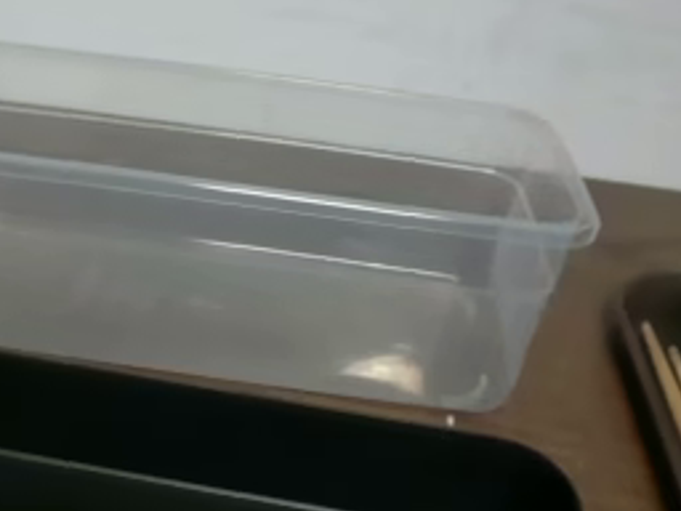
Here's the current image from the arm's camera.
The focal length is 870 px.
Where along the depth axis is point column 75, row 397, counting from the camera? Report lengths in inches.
About 11.9 in

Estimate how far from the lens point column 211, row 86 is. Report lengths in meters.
About 0.432 m

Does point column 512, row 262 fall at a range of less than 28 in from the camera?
Yes

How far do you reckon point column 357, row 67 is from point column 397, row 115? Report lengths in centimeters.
About 16.9 cm

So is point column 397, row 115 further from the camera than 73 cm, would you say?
No

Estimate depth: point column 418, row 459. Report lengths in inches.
About 12.1 in

